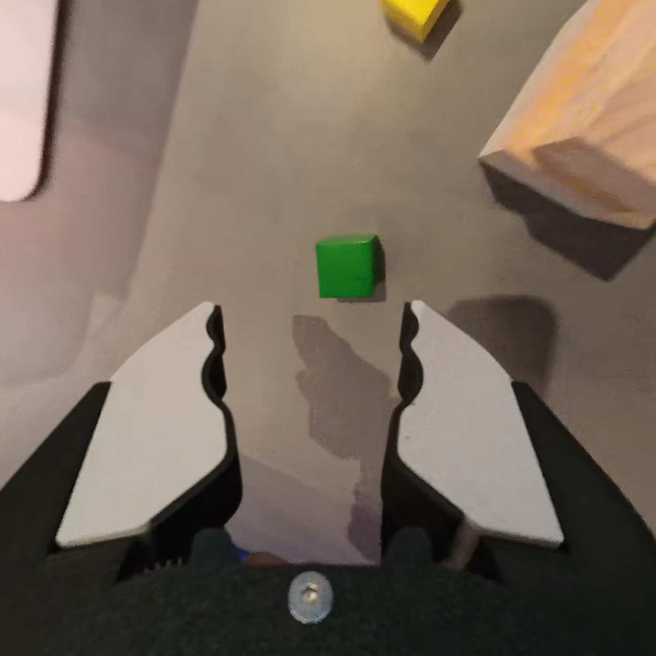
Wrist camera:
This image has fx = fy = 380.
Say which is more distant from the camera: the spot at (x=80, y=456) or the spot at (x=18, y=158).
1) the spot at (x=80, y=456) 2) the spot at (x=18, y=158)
2) the spot at (x=18, y=158)

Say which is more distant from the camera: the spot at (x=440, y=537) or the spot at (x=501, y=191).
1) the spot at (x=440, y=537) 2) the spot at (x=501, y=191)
2) the spot at (x=501, y=191)

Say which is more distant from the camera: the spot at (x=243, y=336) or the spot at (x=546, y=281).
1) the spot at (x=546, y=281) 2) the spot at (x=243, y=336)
2) the spot at (x=243, y=336)

